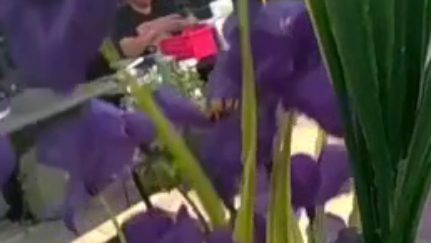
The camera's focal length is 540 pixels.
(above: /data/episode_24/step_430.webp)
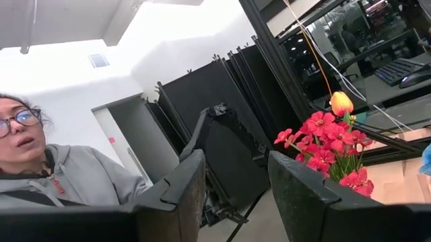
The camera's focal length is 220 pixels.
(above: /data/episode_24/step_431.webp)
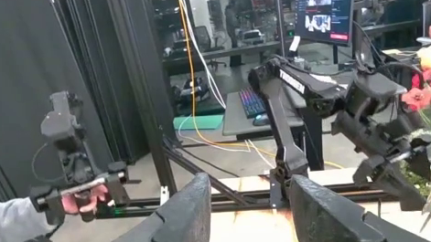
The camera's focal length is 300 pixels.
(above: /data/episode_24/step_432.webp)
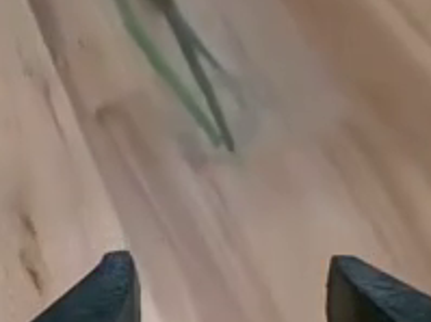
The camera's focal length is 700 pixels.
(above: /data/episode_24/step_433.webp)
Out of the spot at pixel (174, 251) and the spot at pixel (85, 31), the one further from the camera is the spot at pixel (85, 31).
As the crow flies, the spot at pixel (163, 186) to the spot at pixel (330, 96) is 95 millimetres.
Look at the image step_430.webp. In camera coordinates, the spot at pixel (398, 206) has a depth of 85 millimetres.
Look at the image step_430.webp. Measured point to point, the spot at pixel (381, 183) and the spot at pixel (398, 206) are 5 millimetres apart.
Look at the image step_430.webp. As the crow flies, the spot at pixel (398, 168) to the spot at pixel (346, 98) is 14 millimetres.
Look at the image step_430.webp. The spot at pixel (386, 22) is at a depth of 83 millimetres.
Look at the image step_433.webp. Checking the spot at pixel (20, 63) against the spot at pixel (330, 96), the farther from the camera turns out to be the spot at pixel (20, 63).
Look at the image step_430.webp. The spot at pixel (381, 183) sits 85 millimetres from the camera.
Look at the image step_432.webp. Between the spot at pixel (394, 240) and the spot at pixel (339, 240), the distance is 13 millimetres.
